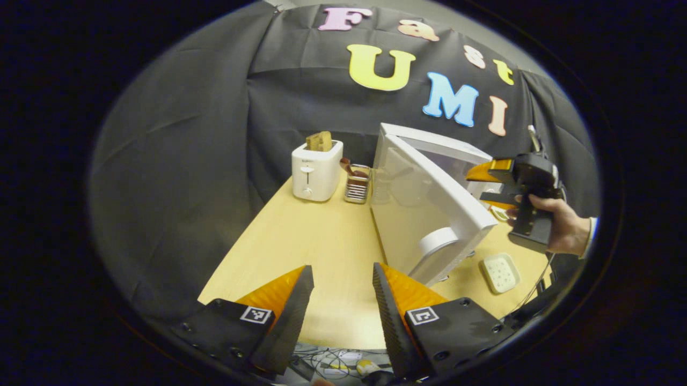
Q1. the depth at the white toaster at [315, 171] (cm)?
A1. 49.2

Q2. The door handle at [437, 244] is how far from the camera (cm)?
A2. 15.9

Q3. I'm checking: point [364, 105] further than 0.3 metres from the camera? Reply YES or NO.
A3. YES

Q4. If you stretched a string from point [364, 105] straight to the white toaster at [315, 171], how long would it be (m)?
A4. 0.538

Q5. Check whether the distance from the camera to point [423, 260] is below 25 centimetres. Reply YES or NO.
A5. YES

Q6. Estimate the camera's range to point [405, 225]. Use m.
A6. 0.290

